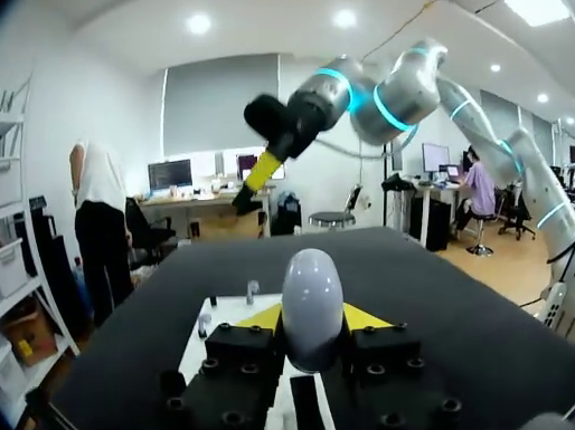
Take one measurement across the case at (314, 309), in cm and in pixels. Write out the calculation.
Physical span ≈ 2.6 cm
Endpoints: (282, 311), (343, 309)
Apparent span = √((343 - 282)² + (311 - 309)²) = 61 px
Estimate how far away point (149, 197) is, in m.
2.345
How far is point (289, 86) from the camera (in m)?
2.637
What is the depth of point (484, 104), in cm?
298.6
